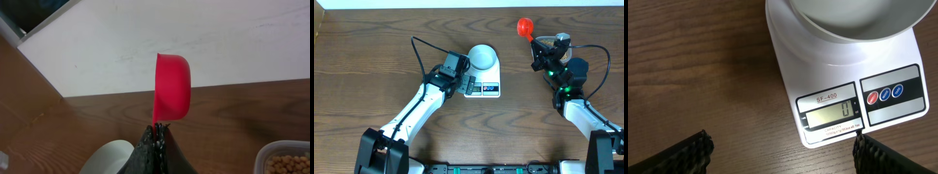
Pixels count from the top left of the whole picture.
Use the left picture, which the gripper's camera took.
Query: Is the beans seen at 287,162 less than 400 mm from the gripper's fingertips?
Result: yes
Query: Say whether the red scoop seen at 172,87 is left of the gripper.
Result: no
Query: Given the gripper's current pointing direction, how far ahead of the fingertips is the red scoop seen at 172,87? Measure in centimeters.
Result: 1.8
